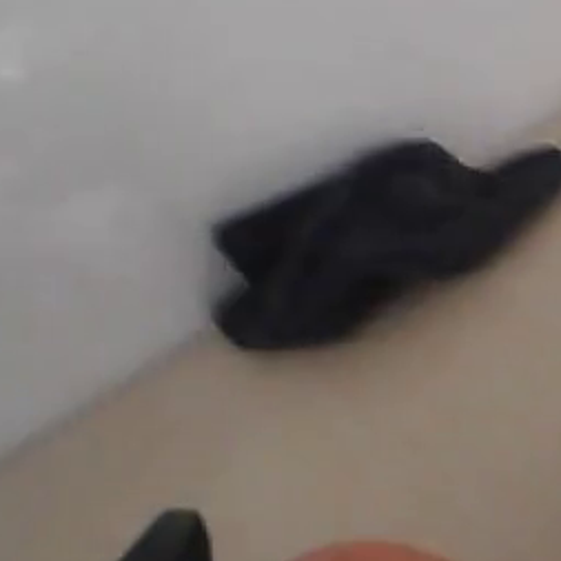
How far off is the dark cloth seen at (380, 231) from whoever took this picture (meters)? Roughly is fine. I'd say 0.58 m.
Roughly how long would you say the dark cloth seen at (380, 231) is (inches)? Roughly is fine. Around 9 in, longest side.
